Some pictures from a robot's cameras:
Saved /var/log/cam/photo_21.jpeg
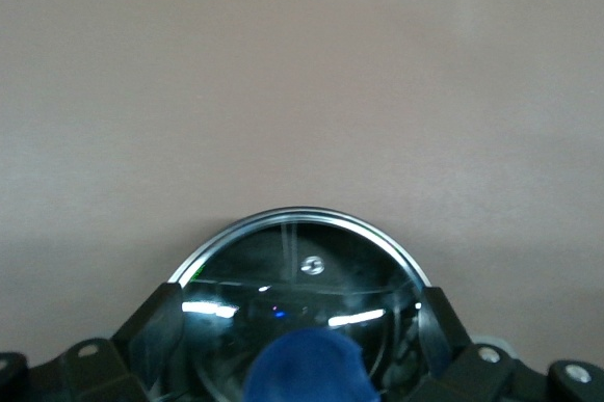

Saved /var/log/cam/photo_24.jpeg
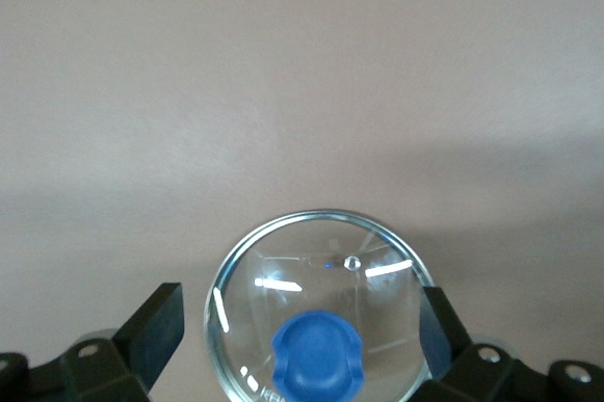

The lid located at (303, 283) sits 0.30 m from the camera.
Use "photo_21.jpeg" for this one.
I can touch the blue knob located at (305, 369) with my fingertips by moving 0.00 m to the right, 0.03 m down and 0.01 m forward.
